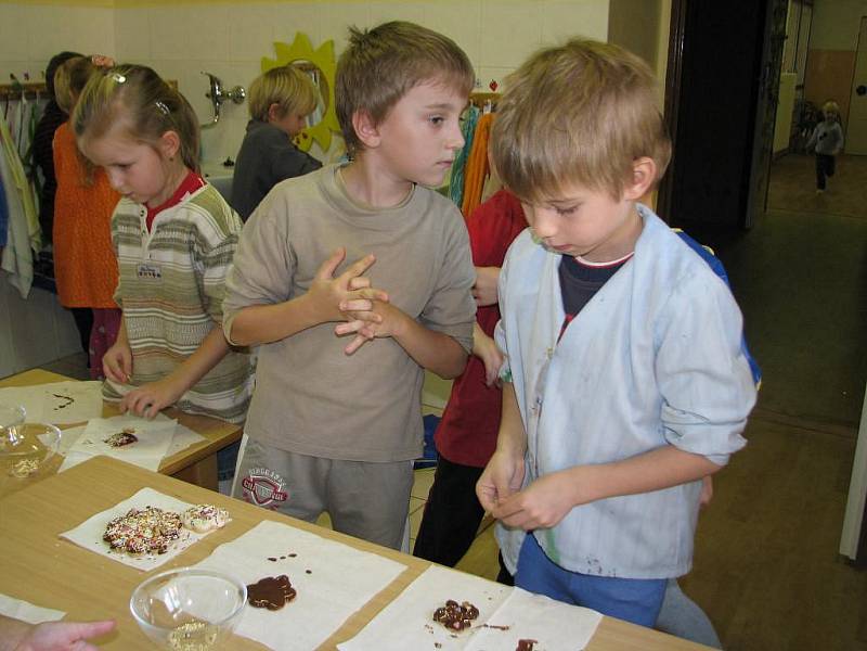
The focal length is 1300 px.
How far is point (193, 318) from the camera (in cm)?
188.1
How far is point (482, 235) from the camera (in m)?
1.92
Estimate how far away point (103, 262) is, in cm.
311.1
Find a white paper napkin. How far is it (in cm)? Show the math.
Position in the image: (137, 501)
Endpoints: (61, 536), (230, 514)
Size in the image = √((230 − 61)² + (536 − 514)²) = 170 px
Real size ≈ 19.1 cm
Distance from the camera = focal length × real size ÷ size in the image = 1300 × 19.1 ÷ 170 = 146.1 cm
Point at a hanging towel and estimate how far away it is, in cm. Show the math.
Position in the image: (477, 165)
Endpoints: (467, 216), (487, 113)
Size in the image = √((487 − 467)² + (216 − 113)²) = 105 px
Real size ≈ 22.6 cm
Distance from the camera = focal length × real size ÷ size in the image = 1300 × 22.6 ÷ 105 = 279.8 cm
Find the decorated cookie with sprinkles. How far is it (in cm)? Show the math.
Position in the image: (143, 531)
Endpoints: (102, 537), (180, 525)
Size in the image = √((180 − 102)² + (537 − 525)²) = 79 px
Real size ≈ 8.7 cm
Distance from the camera = focal length × real size ÷ size in the image = 1300 × 8.7 ÷ 79 = 143.2 cm
